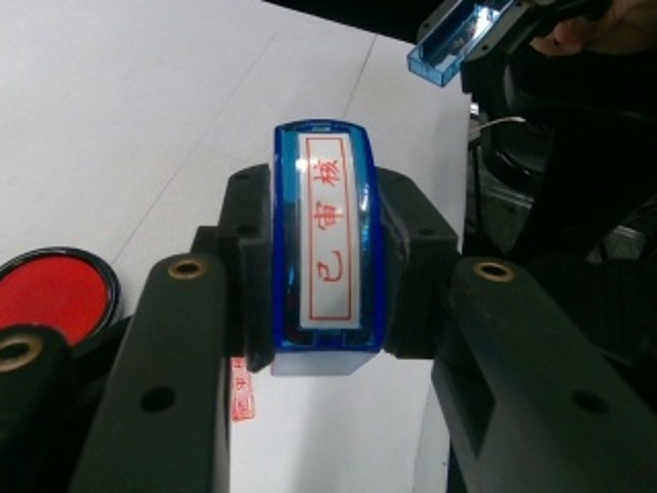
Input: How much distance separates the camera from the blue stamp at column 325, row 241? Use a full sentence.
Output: The estimated depth of the blue stamp at column 325, row 241 from the camera is 3.7 inches.
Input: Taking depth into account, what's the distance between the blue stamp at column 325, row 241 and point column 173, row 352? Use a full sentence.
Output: Measured in 3D, the distance from the blue stamp at column 325, row 241 to point column 173, row 352 is 1.7 inches.
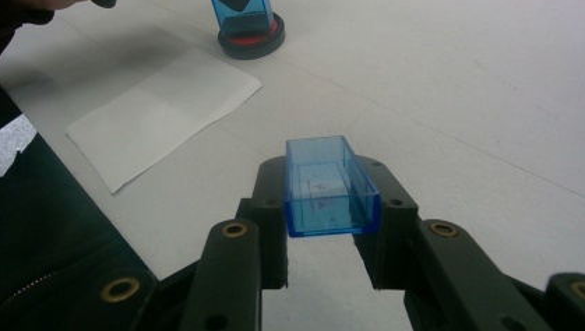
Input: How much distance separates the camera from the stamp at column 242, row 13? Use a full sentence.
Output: The estimated depth of the stamp at column 242, row 13 from the camera is 10.9 inches.
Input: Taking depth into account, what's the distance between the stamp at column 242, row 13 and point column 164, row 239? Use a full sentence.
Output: Measured in 3D, the distance from the stamp at column 242, row 13 to point column 164, row 239 is 8.1 inches.
